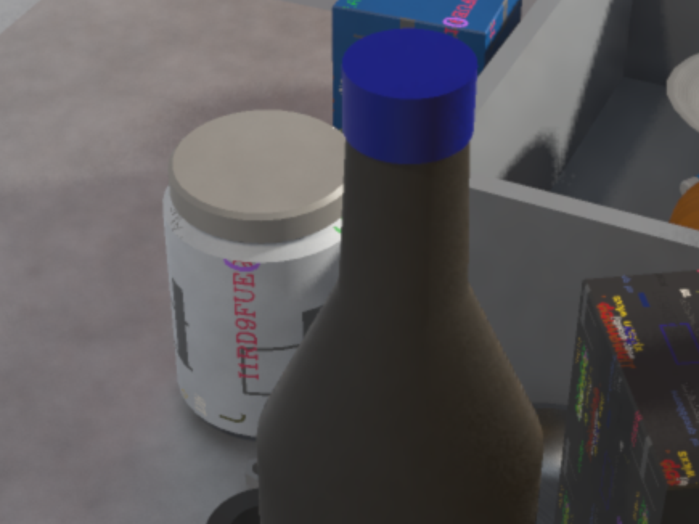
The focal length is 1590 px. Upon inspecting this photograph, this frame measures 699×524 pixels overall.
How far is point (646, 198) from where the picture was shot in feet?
2.69

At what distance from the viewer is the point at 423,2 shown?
2.409 ft

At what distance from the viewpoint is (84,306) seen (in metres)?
0.76

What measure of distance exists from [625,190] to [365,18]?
18.0 centimetres

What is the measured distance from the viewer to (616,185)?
32.60 inches

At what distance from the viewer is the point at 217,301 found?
2.091ft

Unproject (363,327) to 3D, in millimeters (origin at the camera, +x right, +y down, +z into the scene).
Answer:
(3, 16, 384)

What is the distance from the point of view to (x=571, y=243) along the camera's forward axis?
621mm

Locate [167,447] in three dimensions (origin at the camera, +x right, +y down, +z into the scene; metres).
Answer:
(-0.078, 0.080, 0.682)

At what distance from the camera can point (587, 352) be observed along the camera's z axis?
1.594ft

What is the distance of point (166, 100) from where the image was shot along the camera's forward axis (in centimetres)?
89.8

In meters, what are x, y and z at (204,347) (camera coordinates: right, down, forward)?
(-0.060, 0.036, 0.658)

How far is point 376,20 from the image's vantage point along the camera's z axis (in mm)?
728
